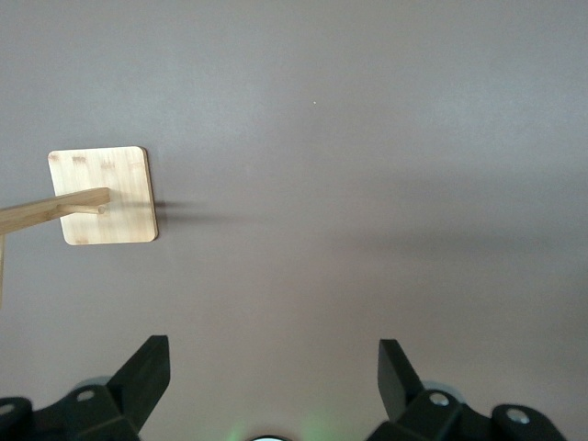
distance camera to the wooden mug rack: 57.7 centimeters
